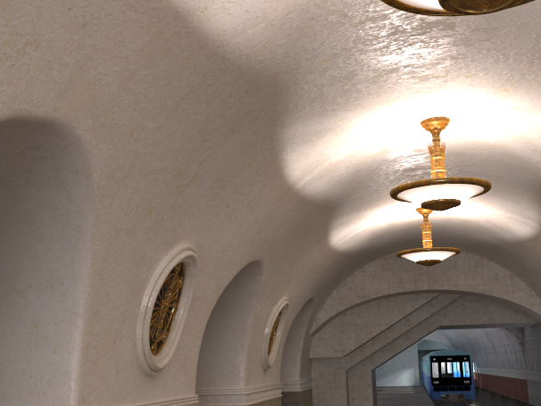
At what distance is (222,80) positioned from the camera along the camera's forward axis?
217 inches

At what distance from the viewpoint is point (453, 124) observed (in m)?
8.58

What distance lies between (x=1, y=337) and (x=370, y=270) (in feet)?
42.3

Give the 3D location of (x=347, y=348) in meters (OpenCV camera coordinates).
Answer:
(1.79, 3.38, 18.39)

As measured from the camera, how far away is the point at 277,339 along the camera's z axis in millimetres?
13370

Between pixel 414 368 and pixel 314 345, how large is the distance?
37277mm

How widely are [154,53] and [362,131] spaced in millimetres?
4023

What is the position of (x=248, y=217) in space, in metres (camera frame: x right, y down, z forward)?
(-0.23, 0.15, 8.45)

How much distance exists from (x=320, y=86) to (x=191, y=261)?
2.02 metres

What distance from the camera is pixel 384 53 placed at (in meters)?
6.44

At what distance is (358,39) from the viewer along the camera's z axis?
6.03 m

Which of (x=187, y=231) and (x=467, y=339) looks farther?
(x=467, y=339)

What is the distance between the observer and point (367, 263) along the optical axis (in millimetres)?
17725

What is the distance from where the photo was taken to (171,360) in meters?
7.67

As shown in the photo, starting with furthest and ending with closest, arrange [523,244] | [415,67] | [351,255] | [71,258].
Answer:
[351,255] → [523,244] → [415,67] → [71,258]

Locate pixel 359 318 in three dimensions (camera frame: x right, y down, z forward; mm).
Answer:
(2059, 2681, 18474)

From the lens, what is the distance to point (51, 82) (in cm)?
398

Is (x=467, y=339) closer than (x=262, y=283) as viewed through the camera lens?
No

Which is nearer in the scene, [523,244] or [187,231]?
[187,231]

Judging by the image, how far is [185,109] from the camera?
5439 millimetres

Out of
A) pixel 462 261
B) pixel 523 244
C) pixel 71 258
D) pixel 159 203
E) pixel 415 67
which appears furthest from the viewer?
pixel 462 261

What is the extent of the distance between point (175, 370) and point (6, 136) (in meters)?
3.97

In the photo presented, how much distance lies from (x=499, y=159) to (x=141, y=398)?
5.36 meters
